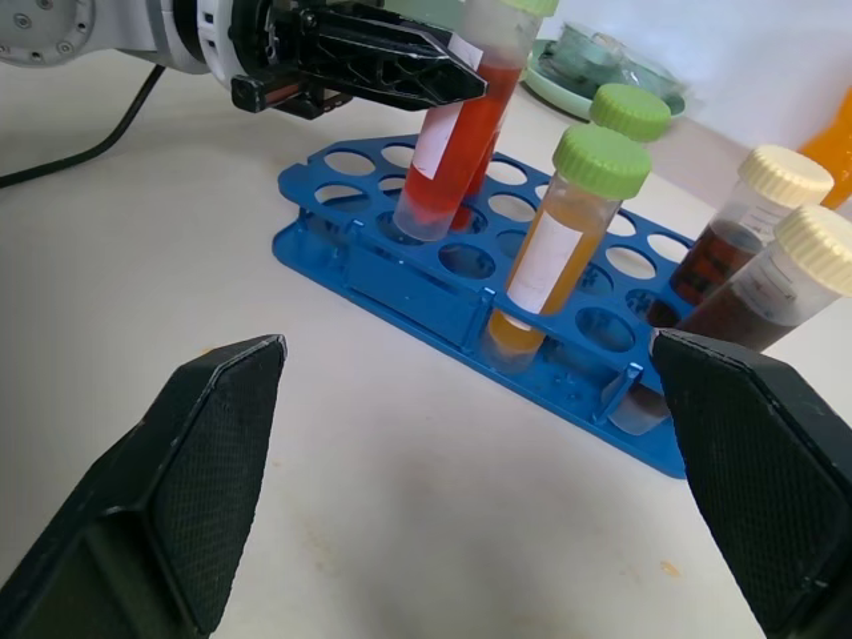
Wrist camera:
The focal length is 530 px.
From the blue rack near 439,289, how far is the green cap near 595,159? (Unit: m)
0.090 meters

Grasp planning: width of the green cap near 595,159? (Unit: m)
0.032 meters

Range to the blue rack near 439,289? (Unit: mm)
240 millimeters

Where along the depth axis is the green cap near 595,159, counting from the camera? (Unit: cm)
17.8 centimeters

